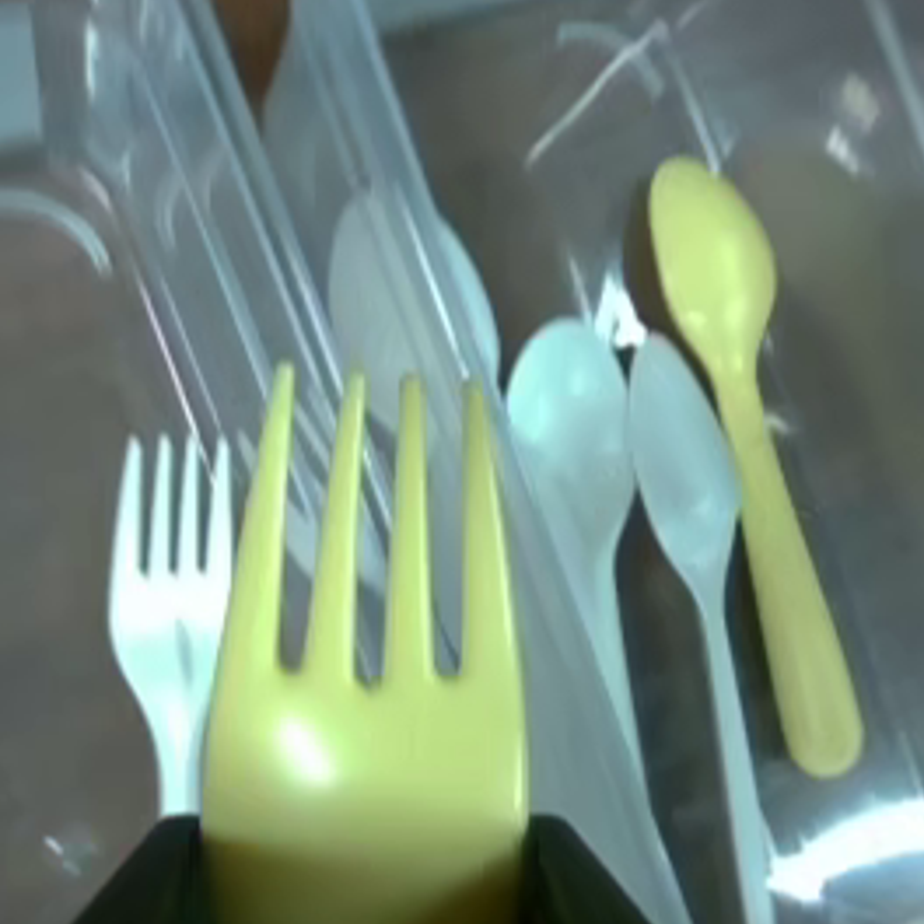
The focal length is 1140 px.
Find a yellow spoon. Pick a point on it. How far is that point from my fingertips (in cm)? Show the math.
Where the fingertips would meet: at (359, 870), depth ≈ 9.5 cm
Yellow spoon: at (708, 243), depth ≈ 28.8 cm
Ahead = object depth - fingertip depth = 28.8 - 9.5 = 19.3 cm
Right of the fingertips ≈ 8.7 cm
Down from the fingertips ≈ -9.1 cm
Distance = √(ahead² + right² + down²) = √(19.3² + 8.7² + (-9.1)²) = 23.0 cm
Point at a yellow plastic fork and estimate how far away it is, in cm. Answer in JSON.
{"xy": [365, 775], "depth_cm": 9.6}
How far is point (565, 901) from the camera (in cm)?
7.6
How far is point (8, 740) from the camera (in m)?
0.25
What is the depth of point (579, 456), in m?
0.28
